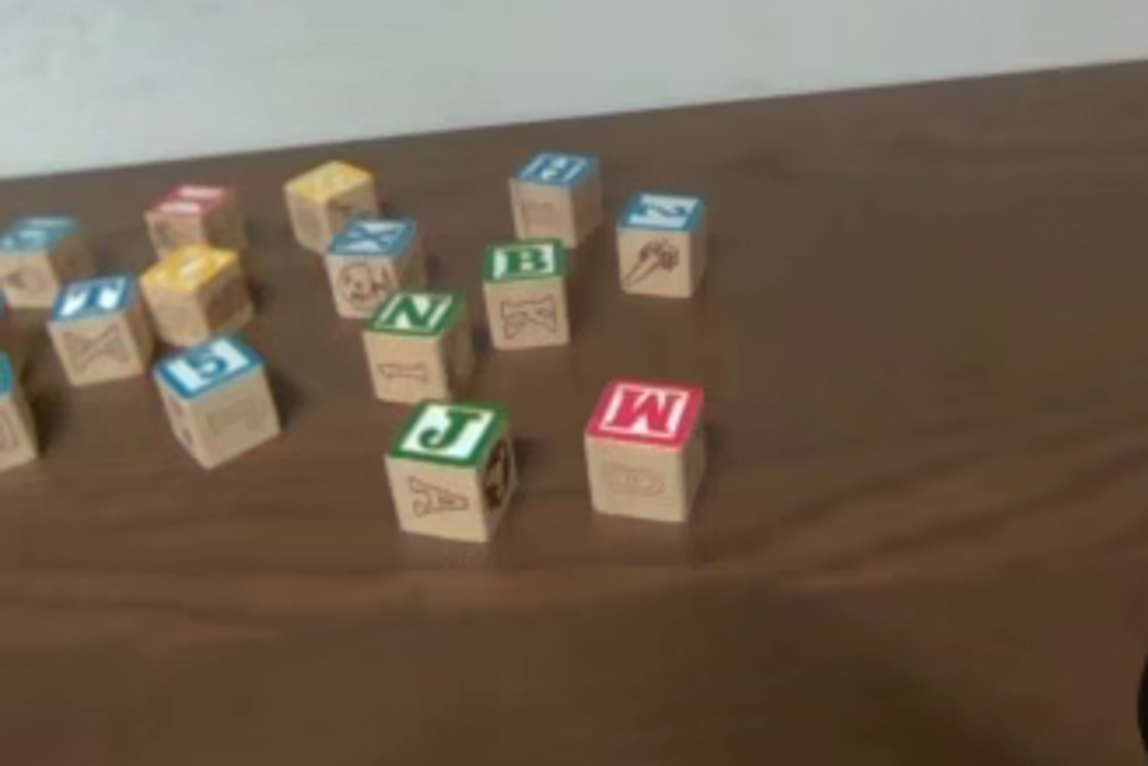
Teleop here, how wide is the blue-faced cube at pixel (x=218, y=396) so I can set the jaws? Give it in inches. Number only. 1.4
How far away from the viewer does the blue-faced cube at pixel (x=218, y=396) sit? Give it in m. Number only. 0.381
